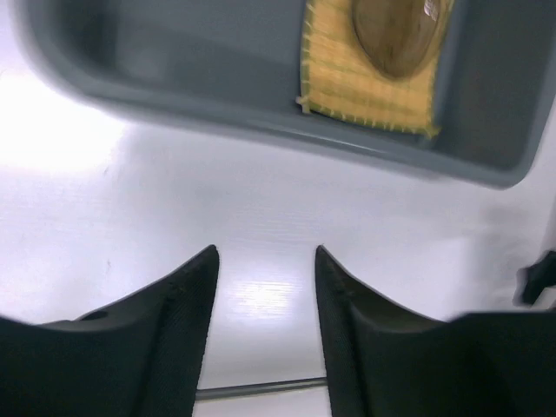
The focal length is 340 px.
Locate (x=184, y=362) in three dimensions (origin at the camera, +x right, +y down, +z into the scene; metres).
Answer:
(-0.026, 0.042, 0.095)

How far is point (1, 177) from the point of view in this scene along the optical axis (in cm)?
32.7

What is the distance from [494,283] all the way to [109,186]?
0.678 meters

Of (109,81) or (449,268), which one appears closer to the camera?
(109,81)

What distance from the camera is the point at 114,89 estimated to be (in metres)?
0.225

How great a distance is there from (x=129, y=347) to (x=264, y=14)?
16.42 inches

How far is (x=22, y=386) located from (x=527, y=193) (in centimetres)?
78.1

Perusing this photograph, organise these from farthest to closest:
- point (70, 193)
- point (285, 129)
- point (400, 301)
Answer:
point (400, 301)
point (70, 193)
point (285, 129)

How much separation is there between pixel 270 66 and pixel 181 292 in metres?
0.368

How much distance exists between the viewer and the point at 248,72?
0.396 meters

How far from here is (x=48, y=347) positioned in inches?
1.75

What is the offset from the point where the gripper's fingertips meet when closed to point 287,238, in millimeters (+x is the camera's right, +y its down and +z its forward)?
(19, 19, 309)

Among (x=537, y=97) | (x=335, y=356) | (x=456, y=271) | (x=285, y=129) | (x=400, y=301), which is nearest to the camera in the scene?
(x=335, y=356)

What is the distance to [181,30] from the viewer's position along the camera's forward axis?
36.3 cm

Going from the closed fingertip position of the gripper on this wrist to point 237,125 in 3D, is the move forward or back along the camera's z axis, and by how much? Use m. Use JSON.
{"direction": "forward", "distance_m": 0.122}

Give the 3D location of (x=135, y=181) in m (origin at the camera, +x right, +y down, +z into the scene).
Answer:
(-0.156, -0.034, 0.374)

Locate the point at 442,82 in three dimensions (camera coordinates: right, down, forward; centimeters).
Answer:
(24.0, -18.8, 49.4)

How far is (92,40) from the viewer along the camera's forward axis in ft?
1.075

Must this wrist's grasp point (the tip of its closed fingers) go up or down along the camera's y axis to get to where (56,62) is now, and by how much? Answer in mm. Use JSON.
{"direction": "up", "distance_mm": 110}

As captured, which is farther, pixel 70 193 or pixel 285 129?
pixel 70 193

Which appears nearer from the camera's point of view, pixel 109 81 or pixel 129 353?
pixel 129 353

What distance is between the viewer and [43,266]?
0.354 meters

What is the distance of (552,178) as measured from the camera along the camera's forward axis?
65.7 cm

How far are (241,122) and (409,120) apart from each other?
1.006 ft

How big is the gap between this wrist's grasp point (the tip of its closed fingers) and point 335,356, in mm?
66

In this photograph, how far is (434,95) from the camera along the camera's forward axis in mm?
495

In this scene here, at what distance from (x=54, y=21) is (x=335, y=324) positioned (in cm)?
24.3
